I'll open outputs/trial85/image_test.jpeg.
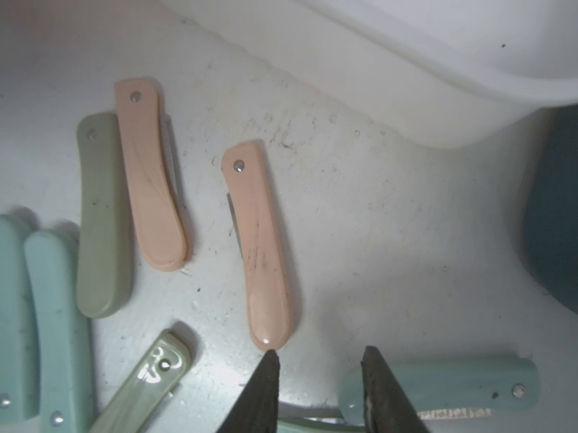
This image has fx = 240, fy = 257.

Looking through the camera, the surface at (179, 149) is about 0.143m away.
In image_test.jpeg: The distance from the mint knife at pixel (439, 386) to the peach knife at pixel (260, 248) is 0.111m.
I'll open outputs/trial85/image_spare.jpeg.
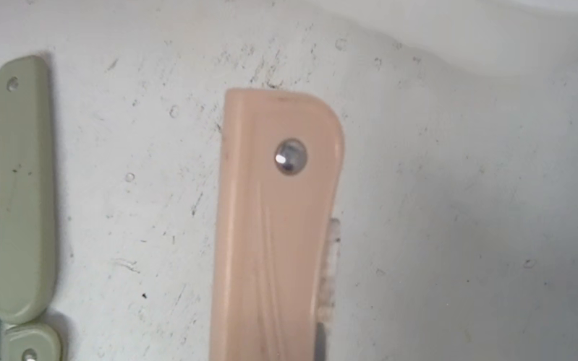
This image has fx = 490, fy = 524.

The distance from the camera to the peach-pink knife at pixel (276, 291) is 0.082m.
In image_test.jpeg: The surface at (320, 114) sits 0.141m from the camera.
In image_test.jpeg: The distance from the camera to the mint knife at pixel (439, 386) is 0.117m.
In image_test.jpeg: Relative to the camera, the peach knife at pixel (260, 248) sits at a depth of 0.128m.
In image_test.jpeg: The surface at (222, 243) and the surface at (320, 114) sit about 0.089m from each other.
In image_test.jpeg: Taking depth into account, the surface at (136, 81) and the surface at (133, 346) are 0.138m apart.
